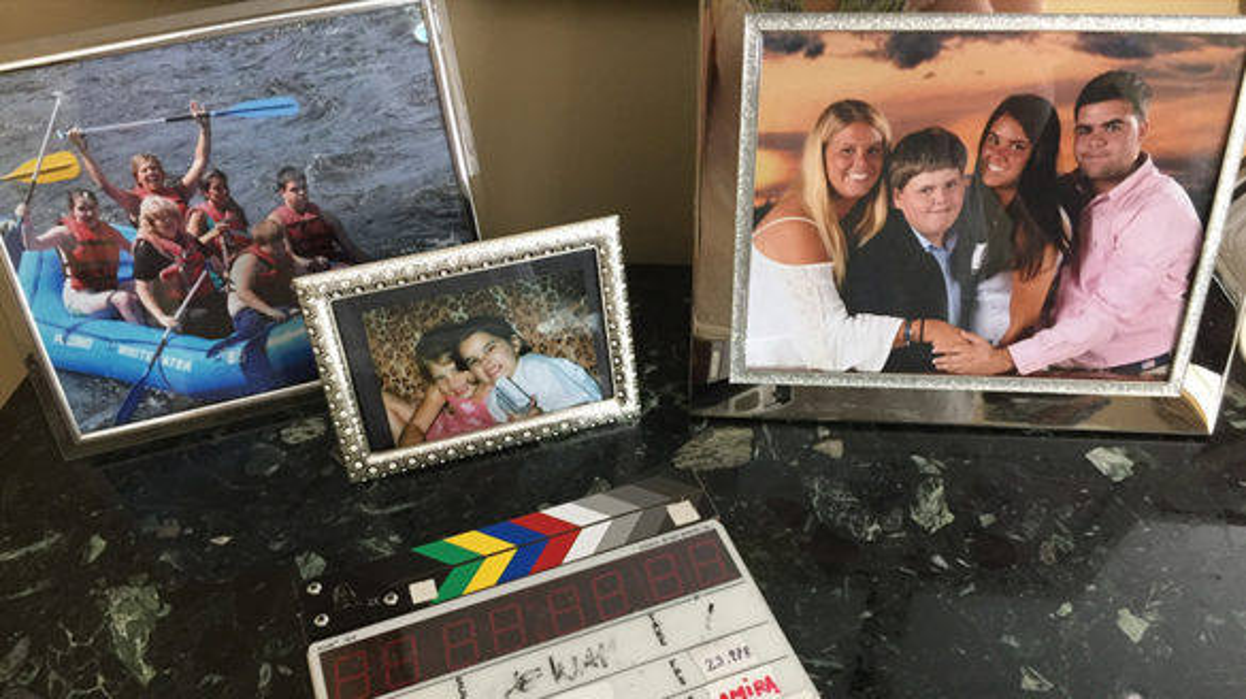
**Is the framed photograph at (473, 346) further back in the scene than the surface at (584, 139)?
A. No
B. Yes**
A

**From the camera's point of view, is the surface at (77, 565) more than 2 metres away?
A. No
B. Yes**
A

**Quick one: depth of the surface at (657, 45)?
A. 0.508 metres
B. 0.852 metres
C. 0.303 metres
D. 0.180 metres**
B

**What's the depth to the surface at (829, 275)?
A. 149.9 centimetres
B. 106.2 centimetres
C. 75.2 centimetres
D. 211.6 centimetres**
C

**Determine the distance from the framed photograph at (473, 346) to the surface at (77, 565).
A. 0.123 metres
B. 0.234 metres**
B

